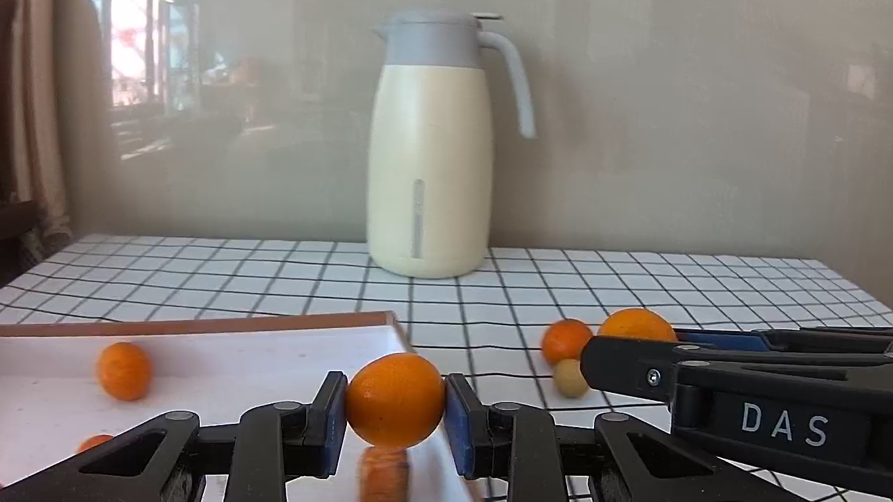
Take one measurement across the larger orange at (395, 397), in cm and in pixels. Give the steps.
Actual span ~ 2.8 cm
Edge pixels: (395, 353), (395, 448)
Span in pixels = 448 - 353 = 95 px
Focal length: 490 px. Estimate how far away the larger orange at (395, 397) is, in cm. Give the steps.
Depth = focal length * actual span / span in pixels = 490 * 2.8 / 95 = 14.4 cm
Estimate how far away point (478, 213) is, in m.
0.503
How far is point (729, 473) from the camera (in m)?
0.064
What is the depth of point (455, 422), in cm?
11.6
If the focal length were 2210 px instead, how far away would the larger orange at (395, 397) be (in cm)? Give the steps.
Depth = focal length * actual span / span in pixels = 2210 * 2.8 / 95 = 65.1 cm
